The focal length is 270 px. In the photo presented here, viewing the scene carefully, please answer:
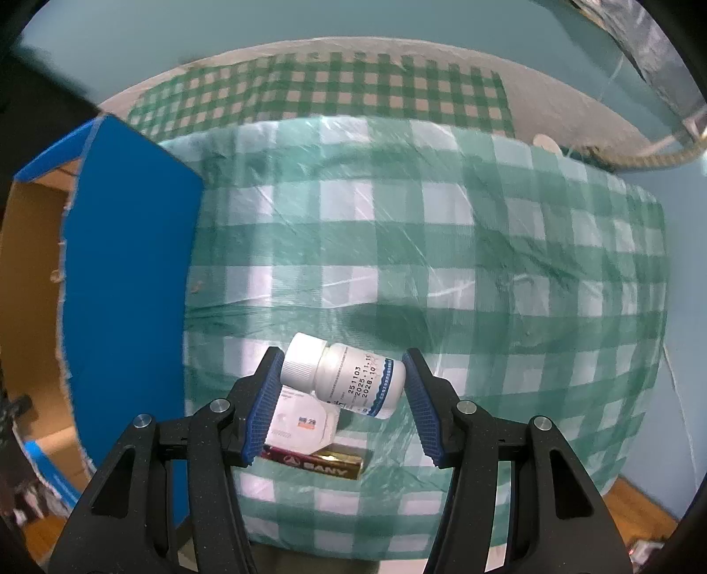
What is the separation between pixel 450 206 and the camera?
0.555 feet

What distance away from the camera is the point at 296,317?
17.7 centimetres

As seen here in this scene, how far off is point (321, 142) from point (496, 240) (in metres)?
0.142

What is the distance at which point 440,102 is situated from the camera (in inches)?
19.68

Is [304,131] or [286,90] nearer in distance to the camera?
[304,131]

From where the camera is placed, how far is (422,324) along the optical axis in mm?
170

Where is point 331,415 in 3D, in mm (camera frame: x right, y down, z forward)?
(-7, 79, 153)

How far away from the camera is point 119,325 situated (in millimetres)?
113

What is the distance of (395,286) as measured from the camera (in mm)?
172

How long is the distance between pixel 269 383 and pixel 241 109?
689mm

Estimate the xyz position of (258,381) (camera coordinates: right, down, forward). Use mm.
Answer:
(-30, 34, 90)

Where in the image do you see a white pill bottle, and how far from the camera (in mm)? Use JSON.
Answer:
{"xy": [342, 379], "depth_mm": 106}

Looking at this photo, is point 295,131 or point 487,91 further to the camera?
point 487,91

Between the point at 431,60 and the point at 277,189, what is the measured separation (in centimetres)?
64.9

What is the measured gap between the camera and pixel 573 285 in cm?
15.7

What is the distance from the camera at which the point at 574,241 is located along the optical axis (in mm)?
157

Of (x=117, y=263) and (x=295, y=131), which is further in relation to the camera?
(x=295, y=131)

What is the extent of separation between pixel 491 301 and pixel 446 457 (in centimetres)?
13.1
